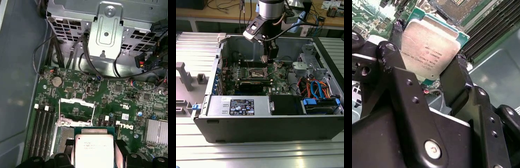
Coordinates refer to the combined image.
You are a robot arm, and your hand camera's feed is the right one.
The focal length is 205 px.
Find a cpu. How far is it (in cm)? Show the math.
Location: (427, 54)
Edge pixels: (402, 32), (450, 62)
Size in pixels = sqrt((450 - 402)^2 + (62 - 32)^2) = 57 px
True size: about 4.3 cm
Depth = focal length * true size / size in pixels = 205 * 4.3 / 57 = 15.5 cm
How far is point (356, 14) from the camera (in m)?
0.262
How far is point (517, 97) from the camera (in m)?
0.217
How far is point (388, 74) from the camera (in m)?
0.092
